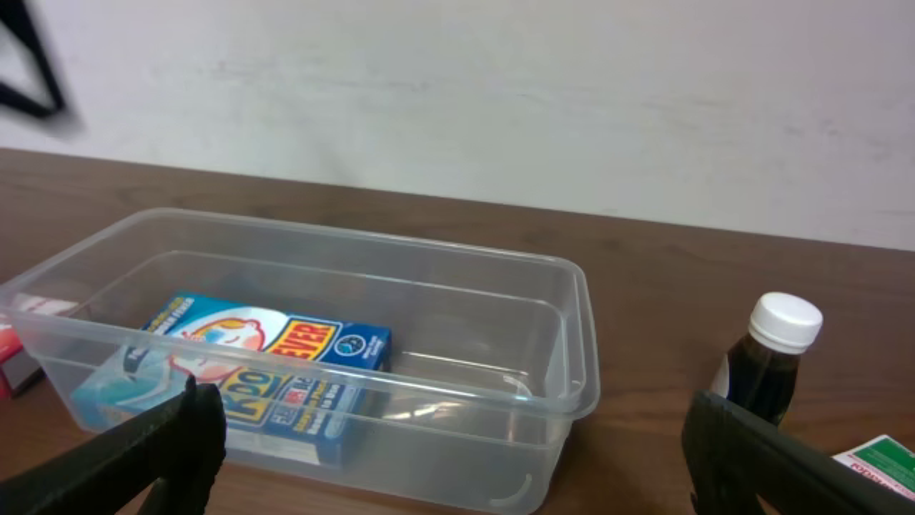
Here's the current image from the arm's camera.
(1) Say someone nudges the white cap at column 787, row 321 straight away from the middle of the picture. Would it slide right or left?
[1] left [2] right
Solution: 2
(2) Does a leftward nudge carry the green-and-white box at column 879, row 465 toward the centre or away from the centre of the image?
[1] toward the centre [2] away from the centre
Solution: 1
